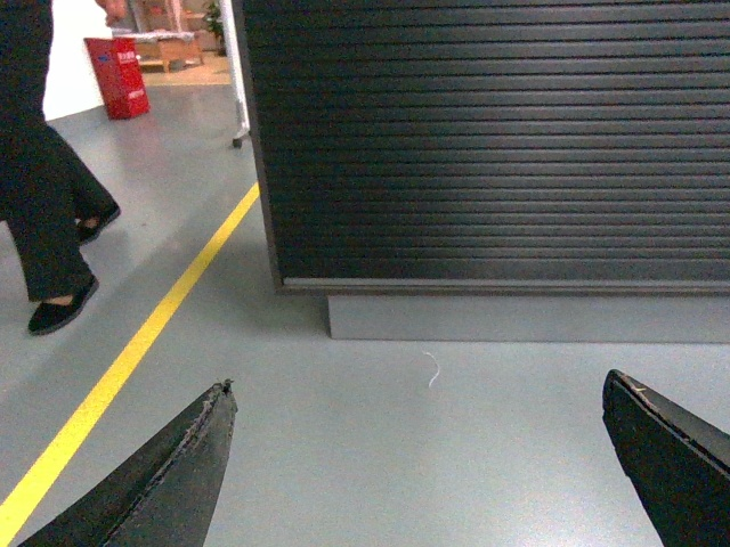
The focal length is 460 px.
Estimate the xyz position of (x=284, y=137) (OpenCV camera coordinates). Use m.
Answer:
(-0.152, -0.243, 0.765)

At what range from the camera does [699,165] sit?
0.75 metres

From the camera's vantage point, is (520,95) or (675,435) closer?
(675,435)

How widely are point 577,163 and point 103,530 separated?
82.6cm

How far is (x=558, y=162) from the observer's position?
762 mm

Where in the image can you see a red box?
[118,76]

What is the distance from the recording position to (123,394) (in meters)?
0.89

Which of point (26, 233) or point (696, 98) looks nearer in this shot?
point (696, 98)

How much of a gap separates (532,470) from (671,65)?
26.03 inches

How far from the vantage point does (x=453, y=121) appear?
736mm

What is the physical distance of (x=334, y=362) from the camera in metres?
0.96

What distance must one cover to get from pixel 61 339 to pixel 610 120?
3.979ft

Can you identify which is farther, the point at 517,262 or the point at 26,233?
the point at 26,233

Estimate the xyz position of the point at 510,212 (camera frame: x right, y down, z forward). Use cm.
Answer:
(23.8, -12.4, 80.9)

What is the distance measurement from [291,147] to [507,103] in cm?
35.7

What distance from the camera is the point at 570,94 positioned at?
709 mm

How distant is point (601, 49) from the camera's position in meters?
0.68

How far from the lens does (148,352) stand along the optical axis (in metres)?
1.00
